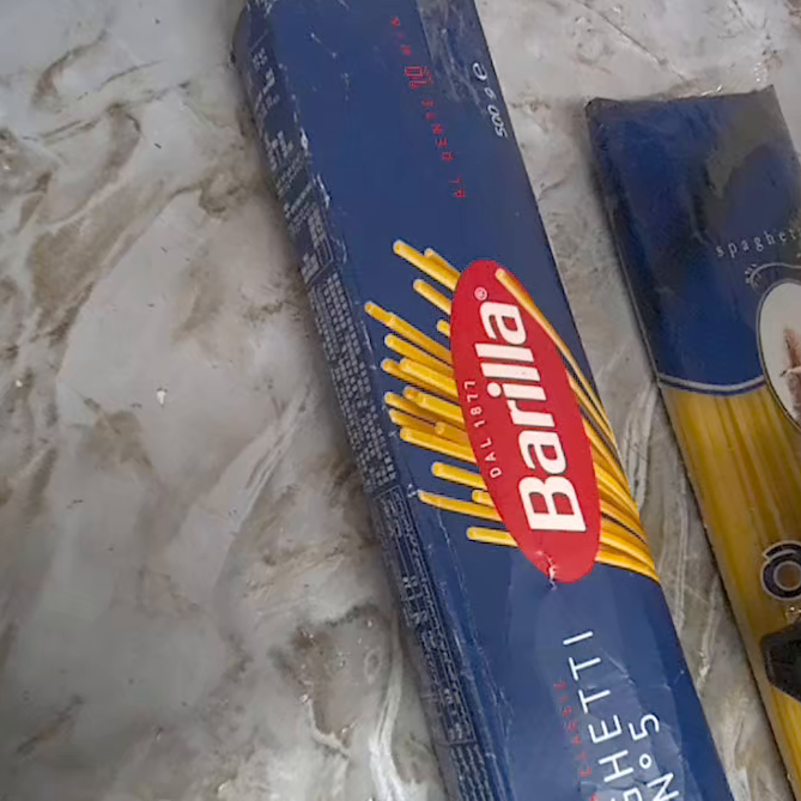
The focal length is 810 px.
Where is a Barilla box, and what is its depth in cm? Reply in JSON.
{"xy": [580, 762], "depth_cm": 20.0}
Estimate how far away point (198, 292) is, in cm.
23.3
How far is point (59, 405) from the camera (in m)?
0.214
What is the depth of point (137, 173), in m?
0.234
